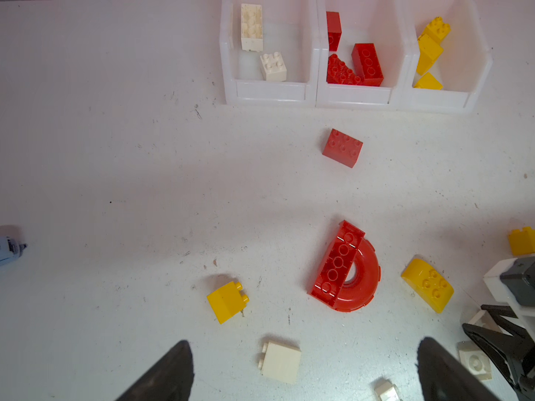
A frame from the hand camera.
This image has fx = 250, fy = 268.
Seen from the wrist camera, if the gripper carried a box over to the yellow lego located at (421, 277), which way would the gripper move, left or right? right
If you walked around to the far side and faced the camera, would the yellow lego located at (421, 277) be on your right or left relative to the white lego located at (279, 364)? left
